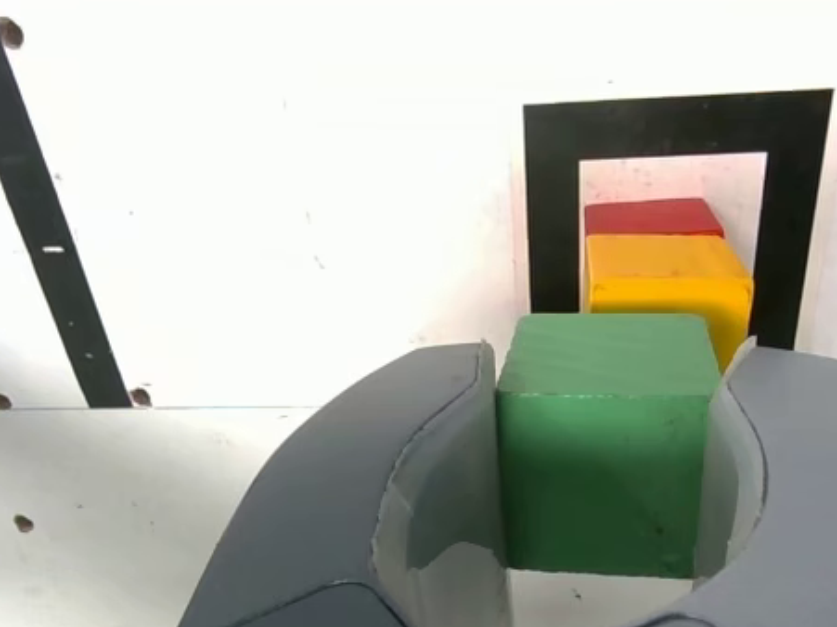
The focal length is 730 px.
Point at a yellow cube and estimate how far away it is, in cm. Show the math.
Pixel: (637, 273)
Endpoints: (589, 302), (750, 302)
Size in pixels = 750 - 589 = 161 px
Physical size ~ 4.0 cm
Distance = focal length * physical size / size in pixels = 730 * 4.0 / 161 = 18.1 cm
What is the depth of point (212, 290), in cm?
27.5
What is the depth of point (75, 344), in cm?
29.1
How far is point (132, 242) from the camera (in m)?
0.268
